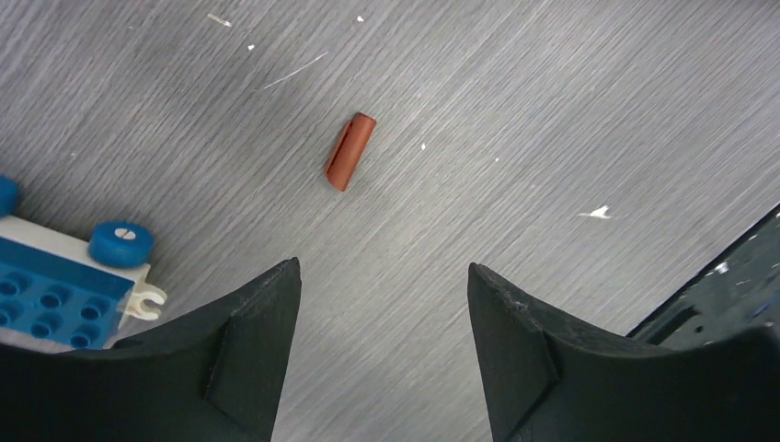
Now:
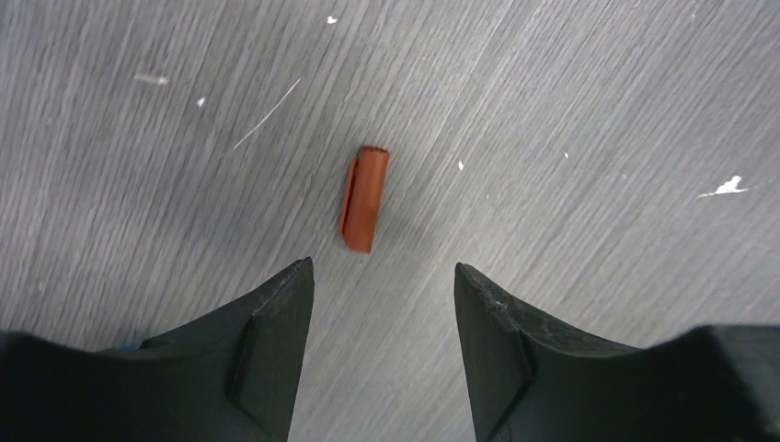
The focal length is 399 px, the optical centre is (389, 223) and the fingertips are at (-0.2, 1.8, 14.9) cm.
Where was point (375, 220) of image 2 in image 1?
[353, 170]
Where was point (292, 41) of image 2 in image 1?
[329, 25]
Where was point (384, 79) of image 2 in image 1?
[385, 70]
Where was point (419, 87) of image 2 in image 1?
[408, 83]
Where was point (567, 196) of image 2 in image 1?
[491, 190]
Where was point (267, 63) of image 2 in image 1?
[307, 35]
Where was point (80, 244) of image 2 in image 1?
[119, 128]
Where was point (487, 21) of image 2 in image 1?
[463, 51]
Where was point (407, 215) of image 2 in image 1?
[376, 173]
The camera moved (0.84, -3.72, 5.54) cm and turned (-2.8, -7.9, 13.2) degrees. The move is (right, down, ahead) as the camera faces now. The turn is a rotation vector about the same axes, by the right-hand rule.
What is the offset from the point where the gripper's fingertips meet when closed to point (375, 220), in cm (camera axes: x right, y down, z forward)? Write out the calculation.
Match in image 1: (353, 170)
Lens distortion: small
With the camera's turn undone = (353, 170) rotated by (2.8, 7.9, -13.2) degrees = (394, 154)
Disparity in y = 154 − 220 = -66 px
Pixels from centre = 154 − 223 = -69 px
Depth = (focal length × move down − pixels from centre × move ahead) / disparity = (399 × (-3.72) − (-69) × 5.54) / (-66) = (-1484.28 − (-382.26)) / (-66) = -1102.02 / (-66) = 16.7 cm
Right of the camera = (x − centre x) × depth / focal length = (375 − 389) × 16.7 / 399 = -0.6 cm
Down from the camera = (y − centre y) × depth / focal length = (220 − 223) × 16.7 / 399 = -0.1 cm
From the fingertips = (right, down, depth) − fingertips = (-0.6, -0.1, 16.7) − (-0.2, 1.8, 14.9) = (-0.4, -1.9, 1.8) cm
Between the fingers? no
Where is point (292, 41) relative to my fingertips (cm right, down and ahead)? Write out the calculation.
Match in image 1: (329, 25)
Lens distortion: small
With the camera's turn undone = (329, 25) rotated by (2.8, 7.9, -13.2) degrees = (337, 17)
Disparity in x = 337 − 292 = 45 px
Pixels from centre = 337 − 389 = -52 px
Depth = (focal length × move right − pixels from centre × move ahead) / disparity = (399 × 0.84 − (-52) × 5.54) / 45 = (335.16 − (-288.08)) / 45 = 623.24 / 45 = 13.8 cm
Right of the camera = (x − centre x) × depth / focal length = (292 − 389) × 13.8 / 399 = -3.4 cm
Down from the camera = (y − centre y) × depth / focal length = (41 − 223) × 13.8 / 399 = -6.3 cm
From the fingertips = (right, down, depth) − fingertips = (-3.4, -6.3, 13.8) − (-0.2, 1.8, 14.9) = (-3.2, -8.1, -1.1) cm
Between the fingers? no
